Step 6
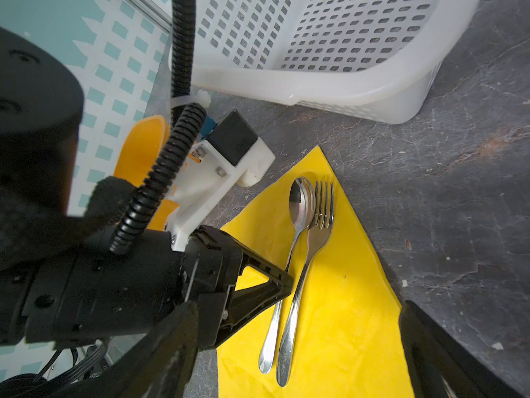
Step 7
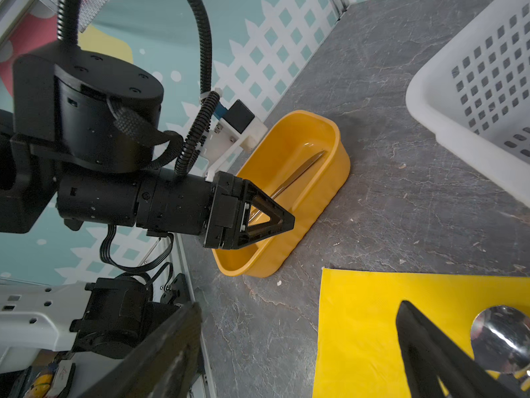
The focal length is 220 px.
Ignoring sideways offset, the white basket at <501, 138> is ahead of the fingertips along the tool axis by 16 cm.
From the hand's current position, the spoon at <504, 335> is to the right.
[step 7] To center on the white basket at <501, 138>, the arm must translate right.
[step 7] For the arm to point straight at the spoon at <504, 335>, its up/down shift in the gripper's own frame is 7 cm down.
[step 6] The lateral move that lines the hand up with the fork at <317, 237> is 2 cm right.
